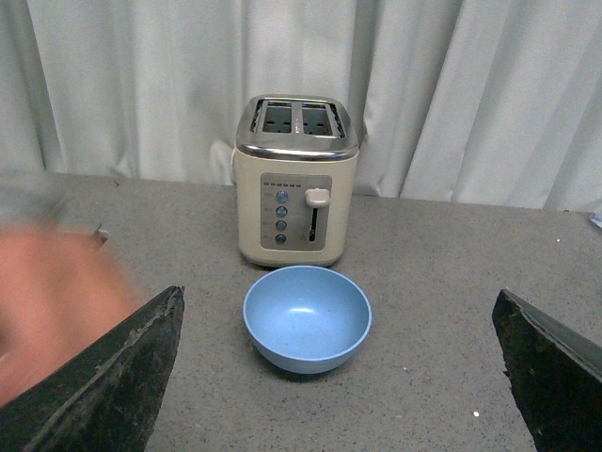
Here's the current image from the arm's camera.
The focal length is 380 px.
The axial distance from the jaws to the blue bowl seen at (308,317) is 258 mm.
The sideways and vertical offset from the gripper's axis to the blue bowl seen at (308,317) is 1 mm left and 246 mm down.
